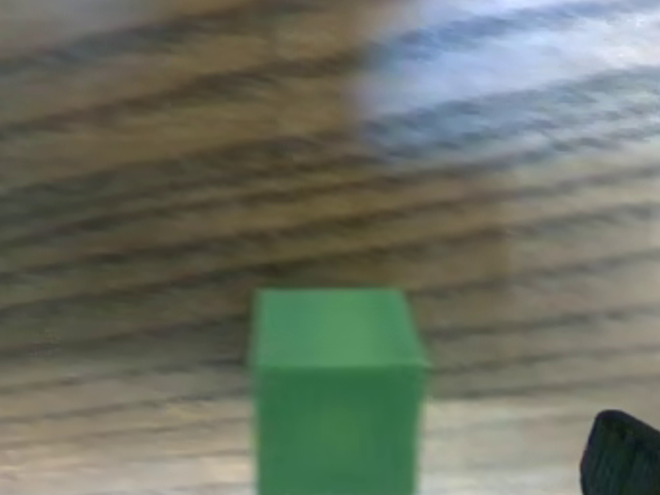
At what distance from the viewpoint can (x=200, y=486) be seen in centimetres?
13.0

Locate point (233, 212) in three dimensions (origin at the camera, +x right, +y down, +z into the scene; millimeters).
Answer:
(-17, -6, 110)

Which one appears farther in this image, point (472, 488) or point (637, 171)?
point (472, 488)

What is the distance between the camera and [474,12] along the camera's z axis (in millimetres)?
102

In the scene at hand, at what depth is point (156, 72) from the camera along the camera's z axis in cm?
10.1

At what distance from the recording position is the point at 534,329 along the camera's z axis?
0.12 meters

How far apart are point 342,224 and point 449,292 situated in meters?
0.02

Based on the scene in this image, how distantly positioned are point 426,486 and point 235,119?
0.09 metres

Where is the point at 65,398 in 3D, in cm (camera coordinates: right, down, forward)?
(-5.2, 3.0, 12.1)

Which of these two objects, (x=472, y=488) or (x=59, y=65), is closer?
(x=59, y=65)

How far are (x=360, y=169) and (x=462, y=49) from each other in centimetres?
2.5

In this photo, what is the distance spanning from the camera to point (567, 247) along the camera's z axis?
0.12 m

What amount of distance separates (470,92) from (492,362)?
5.1 centimetres

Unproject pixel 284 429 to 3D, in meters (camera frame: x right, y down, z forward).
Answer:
(-0.007, 0.027, 0.095)

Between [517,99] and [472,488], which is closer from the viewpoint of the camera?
[517,99]

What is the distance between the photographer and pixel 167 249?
4.39 inches

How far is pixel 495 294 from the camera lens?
119 mm

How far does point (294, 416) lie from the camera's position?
9.5cm

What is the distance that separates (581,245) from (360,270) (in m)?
0.04

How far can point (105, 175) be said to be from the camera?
0.11 meters

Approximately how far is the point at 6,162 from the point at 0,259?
18mm
